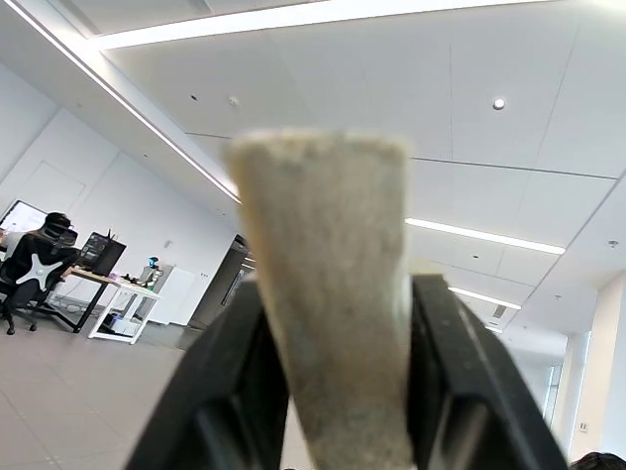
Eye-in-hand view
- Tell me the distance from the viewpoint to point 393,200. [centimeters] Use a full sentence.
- Point 393,200 is at a depth of 5.3 centimeters.
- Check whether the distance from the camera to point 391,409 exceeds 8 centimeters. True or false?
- False.
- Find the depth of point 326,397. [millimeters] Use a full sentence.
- The estimated depth of point 326,397 from the camera is 62 millimeters.
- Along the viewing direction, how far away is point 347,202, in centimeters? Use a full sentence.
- From the viewpoint of this photo, point 347,202 is 5.4 centimeters away.
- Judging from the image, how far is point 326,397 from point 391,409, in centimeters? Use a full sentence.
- The real-world distance between point 326,397 and point 391,409 is approximately 1.4 centimeters.
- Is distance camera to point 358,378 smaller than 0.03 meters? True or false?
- False.
